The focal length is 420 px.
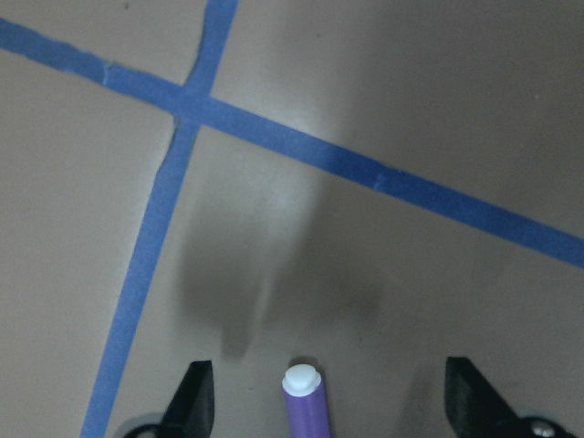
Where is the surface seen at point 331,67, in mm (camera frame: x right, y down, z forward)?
(13, -52, 144)

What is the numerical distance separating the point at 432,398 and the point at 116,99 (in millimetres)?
166

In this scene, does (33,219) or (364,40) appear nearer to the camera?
(364,40)

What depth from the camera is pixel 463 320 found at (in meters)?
0.16

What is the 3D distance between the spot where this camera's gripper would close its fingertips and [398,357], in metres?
0.03

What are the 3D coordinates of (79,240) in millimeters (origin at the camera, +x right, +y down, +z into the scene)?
(-83, 8, 164)

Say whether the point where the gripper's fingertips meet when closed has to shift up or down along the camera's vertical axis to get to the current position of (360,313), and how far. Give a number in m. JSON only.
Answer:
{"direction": "up", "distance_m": 0.022}

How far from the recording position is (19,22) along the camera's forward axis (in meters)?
0.15

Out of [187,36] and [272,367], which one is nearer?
[187,36]

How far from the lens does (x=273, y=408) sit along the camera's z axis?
17.5cm

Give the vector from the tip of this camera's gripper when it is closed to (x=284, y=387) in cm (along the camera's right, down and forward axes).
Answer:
(-1.6, 0.7, 0.3)

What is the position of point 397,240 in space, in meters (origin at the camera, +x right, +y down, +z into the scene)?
(0.038, 0.007, 0.156)

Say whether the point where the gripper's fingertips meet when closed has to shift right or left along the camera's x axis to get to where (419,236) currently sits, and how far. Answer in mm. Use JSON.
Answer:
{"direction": "right", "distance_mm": 33}

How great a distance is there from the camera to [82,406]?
181 mm

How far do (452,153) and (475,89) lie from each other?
0.88 inches

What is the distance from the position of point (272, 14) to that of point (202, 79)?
32 mm

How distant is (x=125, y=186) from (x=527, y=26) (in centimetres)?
15.0

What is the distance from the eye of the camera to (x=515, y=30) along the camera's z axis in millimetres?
138

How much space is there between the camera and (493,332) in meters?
0.16

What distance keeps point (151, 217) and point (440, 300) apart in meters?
0.11

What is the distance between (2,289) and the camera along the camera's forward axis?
170 millimetres

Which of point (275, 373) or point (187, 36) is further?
point (275, 373)

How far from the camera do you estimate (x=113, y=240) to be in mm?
163

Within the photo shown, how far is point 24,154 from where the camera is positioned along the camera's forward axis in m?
0.16

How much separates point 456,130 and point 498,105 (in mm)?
16
